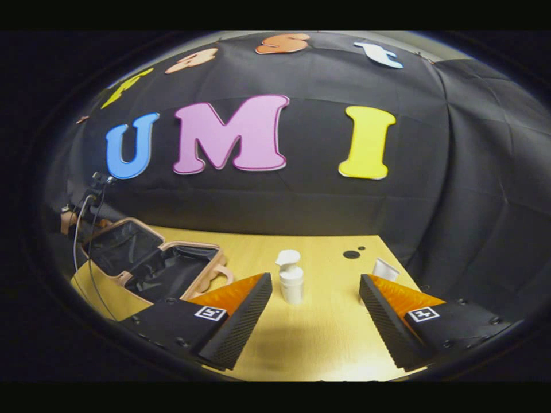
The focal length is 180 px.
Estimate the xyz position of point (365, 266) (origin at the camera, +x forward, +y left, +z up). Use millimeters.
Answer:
(433, -258, -200)

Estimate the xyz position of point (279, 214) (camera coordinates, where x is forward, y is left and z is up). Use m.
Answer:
(0.595, -0.014, -0.030)

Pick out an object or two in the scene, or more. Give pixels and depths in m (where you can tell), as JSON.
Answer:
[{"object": "suitcase", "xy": [151, 264]}, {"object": "tabletop", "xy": [312, 338], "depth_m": 0.226}, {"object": "pump bottle", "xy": [291, 281], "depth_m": 0.279}]

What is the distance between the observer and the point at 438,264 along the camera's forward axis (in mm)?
428

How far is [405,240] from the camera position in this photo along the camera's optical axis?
57.0 cm

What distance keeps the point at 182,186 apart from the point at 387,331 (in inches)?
27.46

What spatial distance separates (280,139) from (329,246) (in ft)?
1.386

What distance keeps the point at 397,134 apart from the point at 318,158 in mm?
274

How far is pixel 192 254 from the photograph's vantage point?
482 mm

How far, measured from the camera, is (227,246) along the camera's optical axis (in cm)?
59.4

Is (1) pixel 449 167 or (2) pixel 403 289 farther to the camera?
(1) pixel 449 167

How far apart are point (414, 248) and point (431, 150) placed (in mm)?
516

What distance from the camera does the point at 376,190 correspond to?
1.632 feet

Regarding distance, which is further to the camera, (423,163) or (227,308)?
(423,163)

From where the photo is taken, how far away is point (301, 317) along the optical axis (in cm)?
28.7

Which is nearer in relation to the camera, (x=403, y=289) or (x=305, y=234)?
(x=403, y=289)

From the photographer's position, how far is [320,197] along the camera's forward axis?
0.543 m

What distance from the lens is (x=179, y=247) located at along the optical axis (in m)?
0.493
